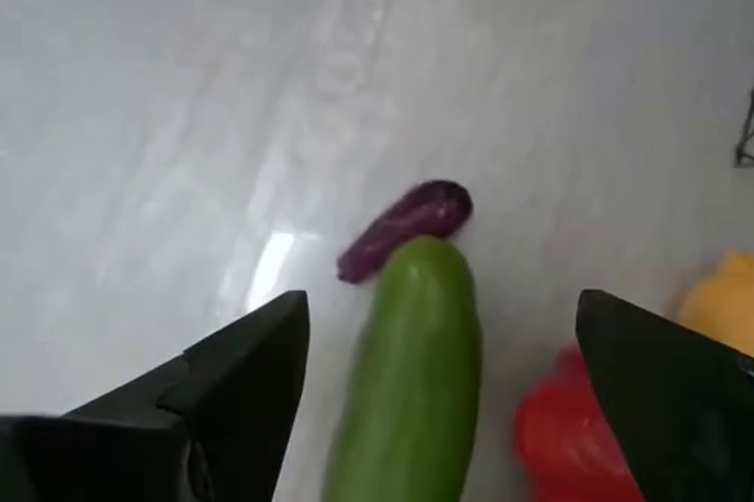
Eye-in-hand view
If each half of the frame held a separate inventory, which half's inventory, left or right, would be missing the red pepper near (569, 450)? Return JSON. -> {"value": "left"}
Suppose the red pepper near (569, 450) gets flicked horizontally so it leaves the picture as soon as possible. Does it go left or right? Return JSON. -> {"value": "right"}
